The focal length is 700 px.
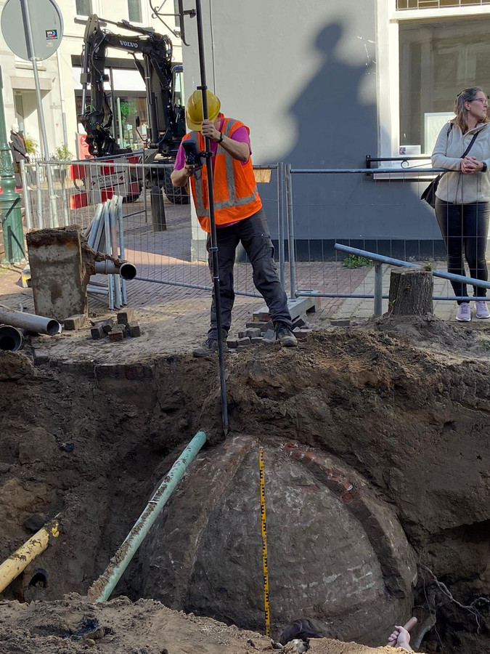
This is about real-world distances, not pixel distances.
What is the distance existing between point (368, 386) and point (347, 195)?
572 centimetres

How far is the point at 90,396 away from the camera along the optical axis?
5.61 m

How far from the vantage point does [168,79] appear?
634 inches

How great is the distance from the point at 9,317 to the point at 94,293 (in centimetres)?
198

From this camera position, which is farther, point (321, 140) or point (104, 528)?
point (321, 140)

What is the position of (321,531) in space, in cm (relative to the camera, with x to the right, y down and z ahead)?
(46, 122, 419)

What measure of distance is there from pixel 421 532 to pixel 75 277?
4.57 m

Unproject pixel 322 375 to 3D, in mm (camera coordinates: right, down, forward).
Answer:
(512, 318, 4633)

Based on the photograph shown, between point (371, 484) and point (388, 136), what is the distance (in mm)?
6265

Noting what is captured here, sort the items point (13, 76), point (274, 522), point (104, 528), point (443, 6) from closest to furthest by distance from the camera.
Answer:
point (274, 522)
point (104, 528)
point (443, 6)
point (13, 76)

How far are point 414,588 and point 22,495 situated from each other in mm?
2756

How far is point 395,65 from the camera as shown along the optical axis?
945 centimetres

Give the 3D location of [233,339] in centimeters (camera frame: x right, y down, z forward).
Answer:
(-11, 12, 637)

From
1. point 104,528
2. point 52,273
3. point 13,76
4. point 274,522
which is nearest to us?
point 274,522

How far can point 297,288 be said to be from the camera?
8.24 m

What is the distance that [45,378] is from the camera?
5.67 m

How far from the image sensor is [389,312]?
18.2ft

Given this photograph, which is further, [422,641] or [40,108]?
[40,108]

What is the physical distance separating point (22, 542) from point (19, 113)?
28861 millimetres

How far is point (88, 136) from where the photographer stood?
17.0 meters

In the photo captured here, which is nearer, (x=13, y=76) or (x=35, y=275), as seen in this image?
(x=35, y=275)

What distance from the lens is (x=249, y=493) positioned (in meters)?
4.30

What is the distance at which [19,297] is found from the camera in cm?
913
